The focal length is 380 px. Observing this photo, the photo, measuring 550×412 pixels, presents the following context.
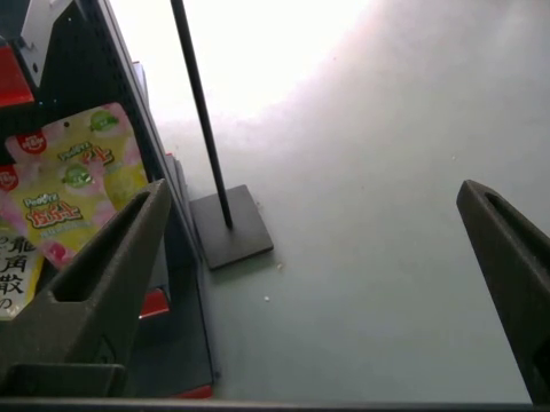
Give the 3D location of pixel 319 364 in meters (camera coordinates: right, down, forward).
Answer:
(0.124, 0.439, 1.044)

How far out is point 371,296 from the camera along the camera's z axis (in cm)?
115.7

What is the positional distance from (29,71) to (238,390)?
92.7 centimetres

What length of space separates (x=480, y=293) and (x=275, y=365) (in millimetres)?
659

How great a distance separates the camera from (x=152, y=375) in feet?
3.012

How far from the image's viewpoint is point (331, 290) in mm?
1175

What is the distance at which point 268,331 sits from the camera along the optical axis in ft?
3.628

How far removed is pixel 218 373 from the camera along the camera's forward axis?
97.9 centimetres

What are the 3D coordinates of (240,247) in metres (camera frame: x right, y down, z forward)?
(-0.111, 0.138, 1.246)

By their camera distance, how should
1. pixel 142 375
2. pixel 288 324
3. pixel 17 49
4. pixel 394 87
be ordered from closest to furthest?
pixel 17 49 < pixel 142 375 < pixel 288 324 < pixel 394 87

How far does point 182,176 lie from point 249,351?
2.141 ft

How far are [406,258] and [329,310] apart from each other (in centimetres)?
31.8

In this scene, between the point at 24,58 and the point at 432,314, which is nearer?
the point at 24,58

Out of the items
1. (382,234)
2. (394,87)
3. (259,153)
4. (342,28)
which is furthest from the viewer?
(342,28)

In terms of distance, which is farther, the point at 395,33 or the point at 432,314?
the point at 395,33

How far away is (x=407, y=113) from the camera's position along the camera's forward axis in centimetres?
168.8

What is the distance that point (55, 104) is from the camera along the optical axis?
606 mm

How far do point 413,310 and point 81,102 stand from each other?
3.305 ft

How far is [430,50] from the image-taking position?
1970 millimetres

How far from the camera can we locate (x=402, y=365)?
1.038 m

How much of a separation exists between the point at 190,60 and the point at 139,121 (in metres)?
0.198

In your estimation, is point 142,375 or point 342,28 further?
point 342,28

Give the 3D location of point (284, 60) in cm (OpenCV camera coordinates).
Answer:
(5.4, -74.0, 193.2)
